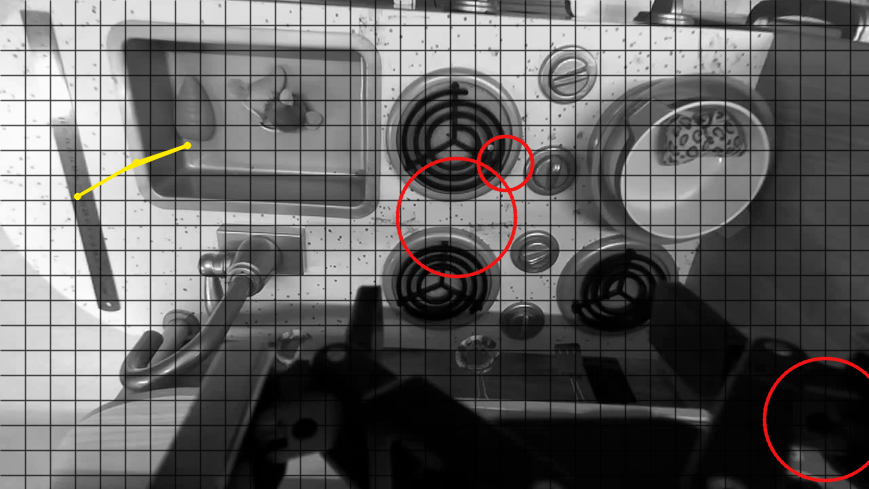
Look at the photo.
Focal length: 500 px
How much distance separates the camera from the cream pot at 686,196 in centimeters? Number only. 48.9
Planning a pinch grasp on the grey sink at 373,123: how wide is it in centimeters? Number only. 25.7
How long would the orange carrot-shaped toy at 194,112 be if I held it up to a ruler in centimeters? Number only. 6.8
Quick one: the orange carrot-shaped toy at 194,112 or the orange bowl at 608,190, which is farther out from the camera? orange carrot-shaped toy
